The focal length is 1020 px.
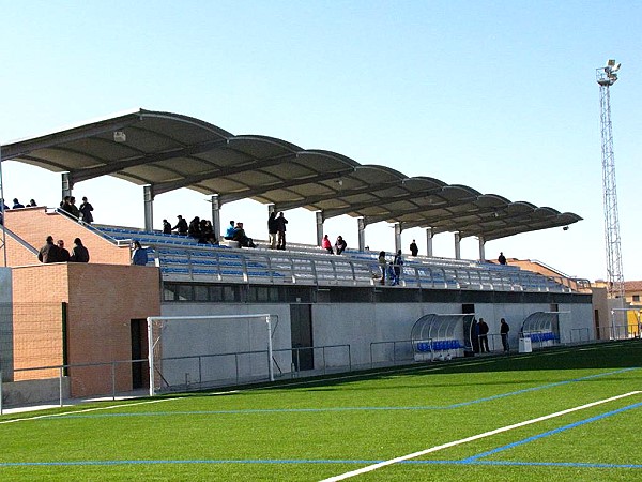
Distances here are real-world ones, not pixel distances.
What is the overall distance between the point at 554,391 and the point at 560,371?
8.07 metres

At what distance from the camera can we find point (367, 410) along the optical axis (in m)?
18.5

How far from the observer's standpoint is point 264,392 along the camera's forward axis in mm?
25859

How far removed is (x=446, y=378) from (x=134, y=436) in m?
13.7

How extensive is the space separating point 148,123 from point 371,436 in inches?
784

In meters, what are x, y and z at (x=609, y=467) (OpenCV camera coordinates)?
(2.85, 2.24, 10.08)

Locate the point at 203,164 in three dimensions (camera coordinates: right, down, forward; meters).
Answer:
(-4.32, -2.82, 37.59)

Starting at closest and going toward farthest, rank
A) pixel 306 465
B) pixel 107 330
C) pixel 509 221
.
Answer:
pixel 306 465 → pixel 107 330 → pixel 509 221

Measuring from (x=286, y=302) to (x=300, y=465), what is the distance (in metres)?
25.3

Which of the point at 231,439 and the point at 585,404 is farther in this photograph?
the point at 585,404

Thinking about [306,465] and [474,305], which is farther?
[474,305]

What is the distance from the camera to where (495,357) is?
1651 inches

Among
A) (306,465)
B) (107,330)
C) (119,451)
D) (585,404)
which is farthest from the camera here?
(107,330)

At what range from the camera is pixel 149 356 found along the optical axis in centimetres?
2847

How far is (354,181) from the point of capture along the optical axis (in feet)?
146

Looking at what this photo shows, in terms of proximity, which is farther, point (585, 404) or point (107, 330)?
point (107, 330)

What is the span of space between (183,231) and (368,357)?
9.00m

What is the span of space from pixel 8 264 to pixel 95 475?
2030 cm

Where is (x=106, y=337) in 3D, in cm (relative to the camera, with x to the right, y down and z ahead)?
(-609, 275, 2892)

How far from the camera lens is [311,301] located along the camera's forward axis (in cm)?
3812

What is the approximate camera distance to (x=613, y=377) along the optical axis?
24.8 m

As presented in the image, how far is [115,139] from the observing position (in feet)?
103

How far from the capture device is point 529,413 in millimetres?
16250
